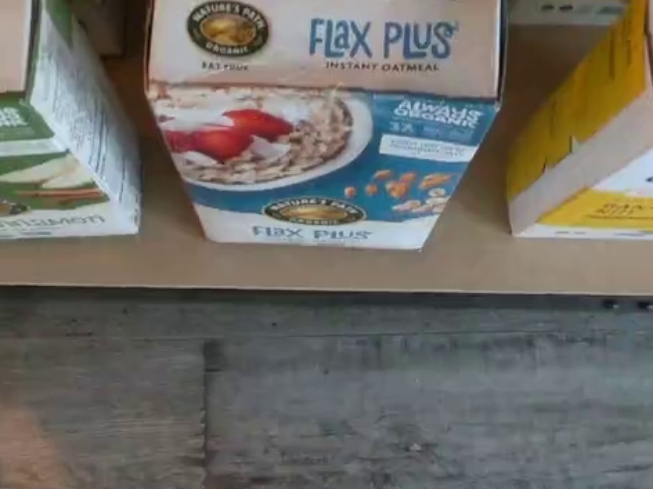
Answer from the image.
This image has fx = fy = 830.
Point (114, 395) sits 54.3 centimetres from the camera.
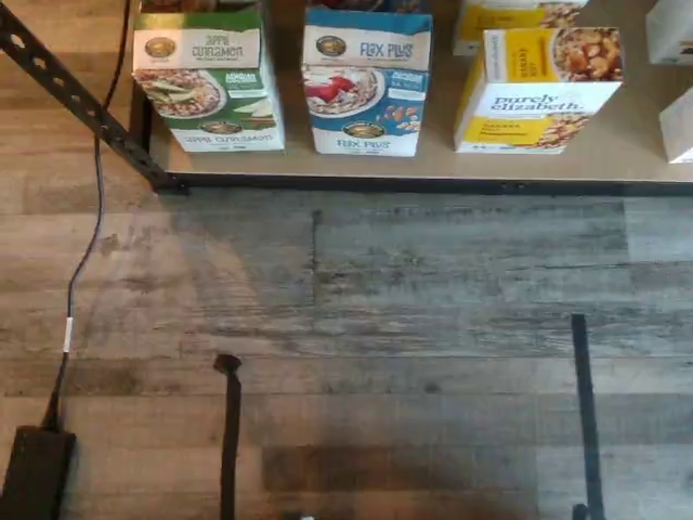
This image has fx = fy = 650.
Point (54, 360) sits 87.3 centimetres from the camera.
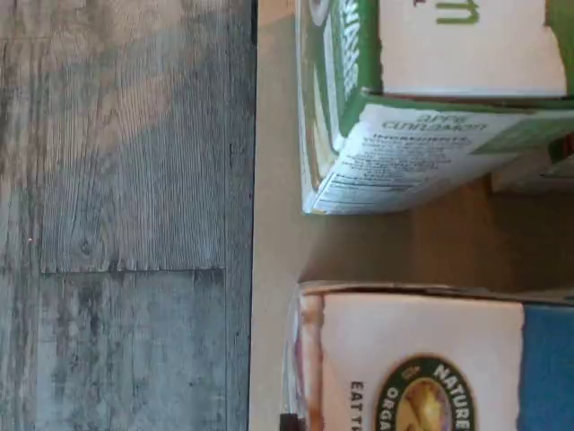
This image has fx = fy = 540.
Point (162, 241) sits 39.4 centimetres from the camera.
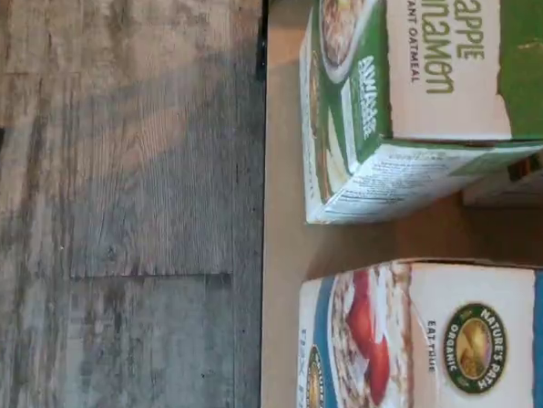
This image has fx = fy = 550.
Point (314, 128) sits 31.3 centimetres from the camera.
